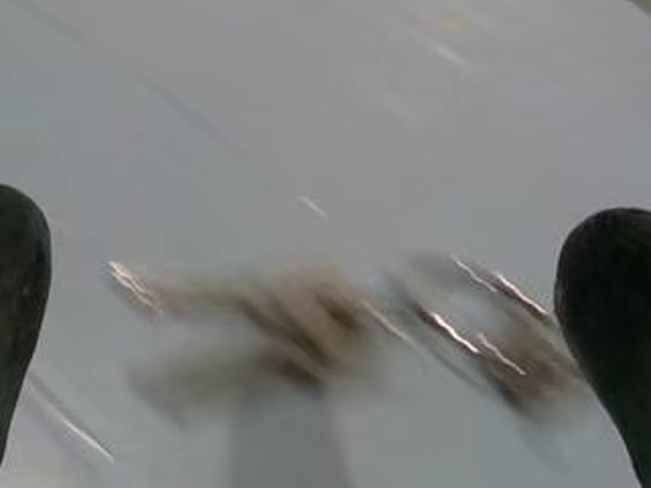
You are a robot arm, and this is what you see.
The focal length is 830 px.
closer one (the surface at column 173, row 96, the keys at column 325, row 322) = The keys at column 325, row 322
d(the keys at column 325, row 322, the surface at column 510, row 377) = 1.9 inches
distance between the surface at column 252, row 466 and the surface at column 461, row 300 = 3.6 inches
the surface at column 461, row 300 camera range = 9.1 inches
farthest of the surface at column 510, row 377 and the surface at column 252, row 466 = The surface at column 510, row 377
